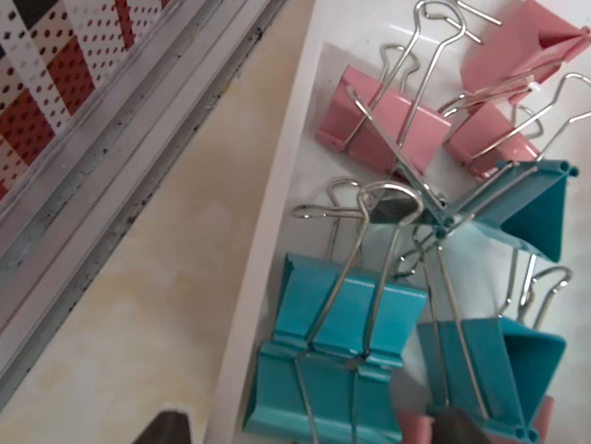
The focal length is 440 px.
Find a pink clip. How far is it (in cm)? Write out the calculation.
Pixel: (535, 41)
Edges: (500, 25), (543, 80)
Size in pixels = √((543 - 500)² + (80 - 25)²) = 70 px
Actual size ≈ 3.1 cm
Distance from the camera = focal length × actual size / size in pixels = 440 × 3.1 / 70 = 19.5 cm
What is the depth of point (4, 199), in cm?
20.4
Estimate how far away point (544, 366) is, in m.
0.141
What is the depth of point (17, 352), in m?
0.166
